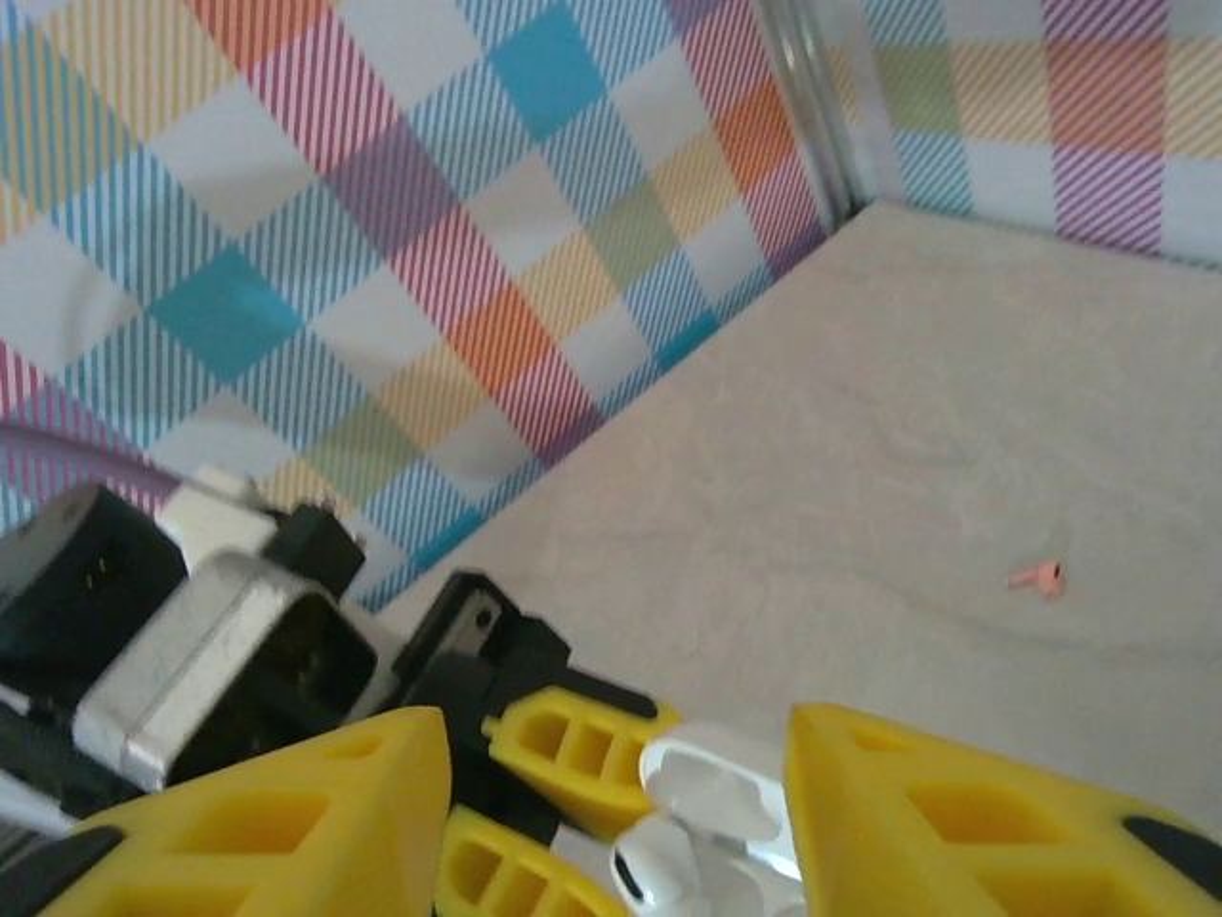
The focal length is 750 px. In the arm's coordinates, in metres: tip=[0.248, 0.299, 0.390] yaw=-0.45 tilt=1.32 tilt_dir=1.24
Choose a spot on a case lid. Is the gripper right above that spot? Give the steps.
Case lid: at (716, 774)
Where the gripper would land: (767, 906)
Offset right in the image ≈ -0.002 m
Offset up in the image ≈ 0.019 m
Image right, in the arm's axes = (cos(yaw), sin(yaw)) = (cos(-0.45), sin(-0.45)) = (0.900, -0.435)
Image up, in the arm's axes = (-sin(yaw), cos(yaw)) = (0.435, 0.900)
Move = offset right * image right + offset up * image up = -0.002 * (0.900, -0.435) + 0.019 * (0.435, 0.900) = (0.006, 0.018) m
New position = tip + move = (0.248, 0.299) + (0.006, 0.018) = (0.254, 0.317) m
Length of the move = sqrt(0.006^2 + 0.018^2) = 0.019 m
Lined up (within 0.02 m)? 0.019 < 0.02, so yes
